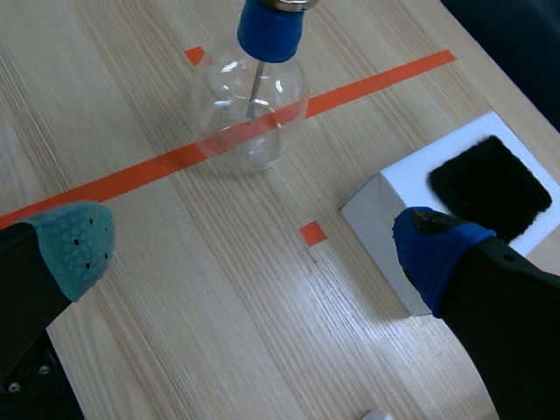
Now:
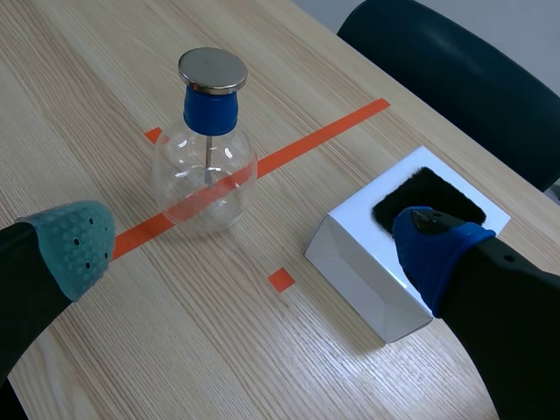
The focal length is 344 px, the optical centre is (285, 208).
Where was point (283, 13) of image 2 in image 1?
out of view
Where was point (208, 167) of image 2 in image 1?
[254, 99]
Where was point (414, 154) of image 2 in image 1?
[482, 119]
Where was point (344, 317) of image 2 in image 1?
[372, 282]
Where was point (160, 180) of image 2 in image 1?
[197, 107]
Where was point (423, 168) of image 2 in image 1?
[492, 136]
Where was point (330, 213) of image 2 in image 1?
[382, 170]
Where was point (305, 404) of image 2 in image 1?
[321, 363]
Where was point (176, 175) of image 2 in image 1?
[215, 103]
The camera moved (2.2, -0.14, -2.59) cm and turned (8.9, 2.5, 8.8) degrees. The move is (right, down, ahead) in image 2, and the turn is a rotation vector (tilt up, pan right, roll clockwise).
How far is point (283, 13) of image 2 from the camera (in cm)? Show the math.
Same point in image 1: out of view, so can't triangulate
Estimated depth ≈ 60.4 cm
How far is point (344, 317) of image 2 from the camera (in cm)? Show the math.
Same point in image 1: (372, 282)
Lens distortion: small
With the camera's turn undone = (372, 282) rotated by (-8.9, -2.5, -8.8) degrees = (374, 325)
Disparity in x = 374 - 344 = 30 px
Pixels from centre = 374 - 285 = 89 px
Depth = (focal length × move right - pixels from centre × move ahead) / disparity = (344 × 2.2 - 89 × (-2.59)) / 30 = (756.8 - (-230.51)) / 30 = 987.31 / 30 = 32.9 cm
